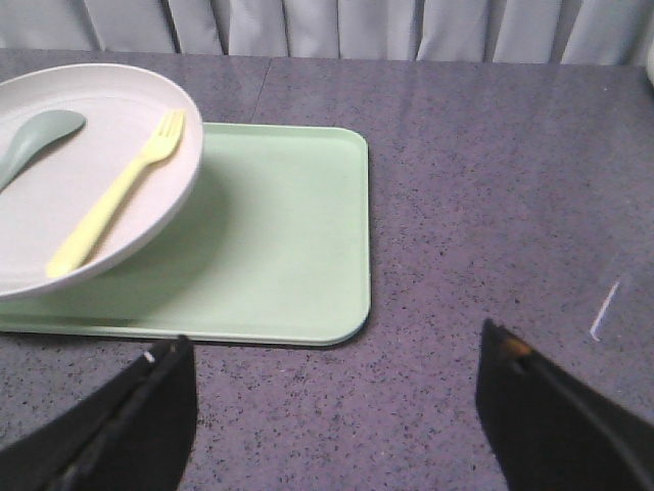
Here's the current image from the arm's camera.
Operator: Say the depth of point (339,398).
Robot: 12.3 inches.
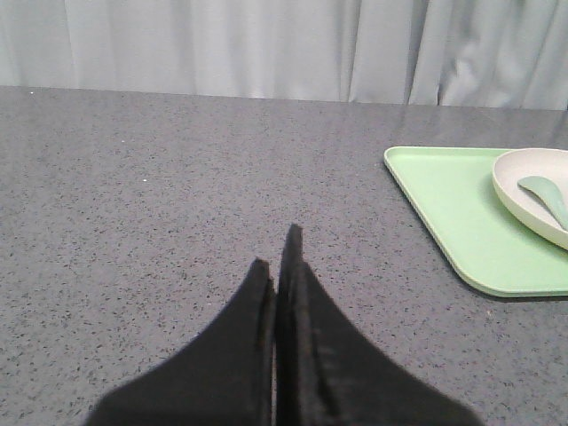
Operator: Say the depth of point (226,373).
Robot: 2.6 inches.
